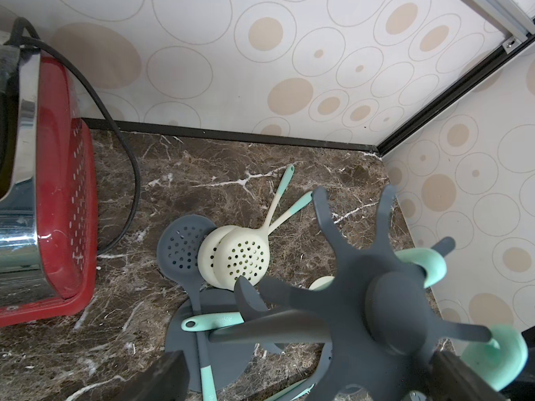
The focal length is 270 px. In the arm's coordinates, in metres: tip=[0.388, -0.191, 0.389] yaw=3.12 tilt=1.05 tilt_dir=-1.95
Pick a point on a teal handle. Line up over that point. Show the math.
Teal handle: pixel (206, 372)
Spot straight below the gripper: (170, 361)
Gap right in the image ≈ 0.049 m
Gap up in the image ≈ -0.014 m
Image right, in the arm's axes = (cos(yaw), sin(yaw)) = (cos(3.12), sin(3.12)) = (-1.000, 0.022)
Image up, in the arm's axes = (-sin(yaw), cos(yaw)) = (-0.022, -1.000)
Move = gap right × image right + gap up × image up = 0.049 × (-1.000, 0.022) + (-0.014) × (-0.022, -1.000) = (-0.049, 0.015) m
Goal = tip + move = (0.388, -0.191) + (-0.049, 0.015) = (0.339, -0.176) m
Distance to move = √((-0.049)² + 0.015²) = 0.051 m
Lined up before the move (within 0.02 m)? 0.051 ≥ 0.02, so no
